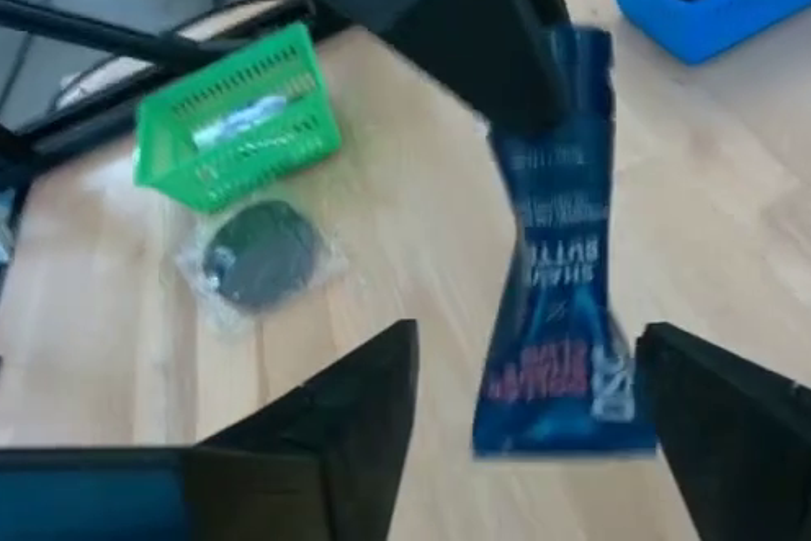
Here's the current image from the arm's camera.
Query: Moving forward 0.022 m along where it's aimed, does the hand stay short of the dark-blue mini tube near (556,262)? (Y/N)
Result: N.
